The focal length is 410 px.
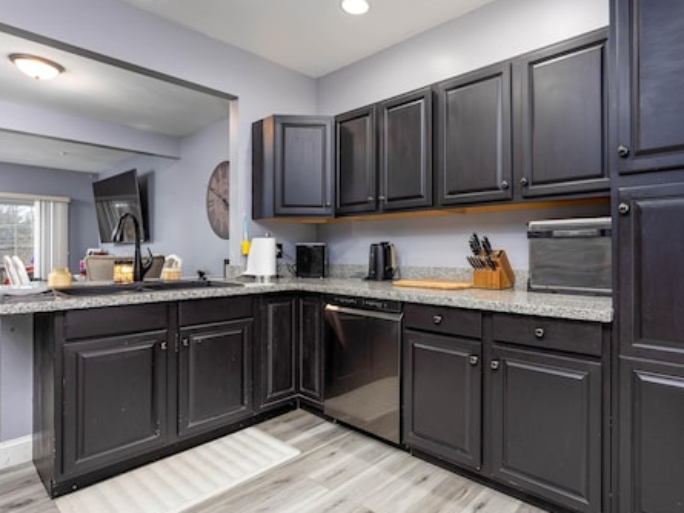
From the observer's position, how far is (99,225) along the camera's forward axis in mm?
8335

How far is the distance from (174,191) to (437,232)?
186 inches

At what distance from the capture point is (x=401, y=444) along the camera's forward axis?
2274 millimetres

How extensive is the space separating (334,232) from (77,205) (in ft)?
23.0

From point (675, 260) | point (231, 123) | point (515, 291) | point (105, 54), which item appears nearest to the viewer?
point (675, 260)

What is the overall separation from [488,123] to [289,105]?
6.53ft

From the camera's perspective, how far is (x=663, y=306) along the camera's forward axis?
51.8 inches

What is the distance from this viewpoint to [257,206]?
10.9ft

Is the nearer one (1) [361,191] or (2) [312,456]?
(2) [312,456]

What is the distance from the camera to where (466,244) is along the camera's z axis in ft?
8.78

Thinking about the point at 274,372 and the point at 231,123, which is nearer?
the point at 274,372

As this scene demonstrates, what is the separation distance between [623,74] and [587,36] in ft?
1.59

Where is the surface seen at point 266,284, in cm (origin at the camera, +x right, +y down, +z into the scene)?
(-47, 19, 280)

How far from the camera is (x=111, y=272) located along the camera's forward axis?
5395 millimetres

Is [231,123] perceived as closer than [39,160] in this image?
Yes

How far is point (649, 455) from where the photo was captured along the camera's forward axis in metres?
1.34

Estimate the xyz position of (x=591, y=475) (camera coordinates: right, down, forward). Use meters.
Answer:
(0.98, 0.86, 1.49)

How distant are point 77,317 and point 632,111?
255 cm

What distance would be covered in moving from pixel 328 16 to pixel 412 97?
84 cm

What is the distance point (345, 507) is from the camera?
6.04 feet

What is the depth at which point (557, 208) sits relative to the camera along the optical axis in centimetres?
218

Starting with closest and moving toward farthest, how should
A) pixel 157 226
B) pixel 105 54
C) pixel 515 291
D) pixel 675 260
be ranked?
1. pixel 675 260
2. pixel 515 291
3. pixel 105 54
4. pixel 157 226

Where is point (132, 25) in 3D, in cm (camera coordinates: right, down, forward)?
(-128, -146, 283)
